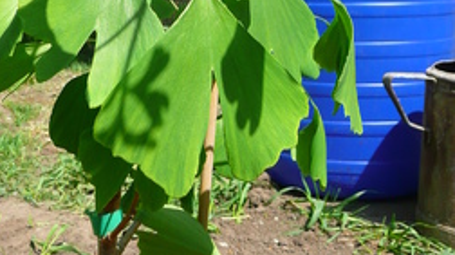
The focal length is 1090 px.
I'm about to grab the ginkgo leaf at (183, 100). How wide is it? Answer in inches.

3.9 in

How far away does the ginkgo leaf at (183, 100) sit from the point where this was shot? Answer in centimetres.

54.2 cm

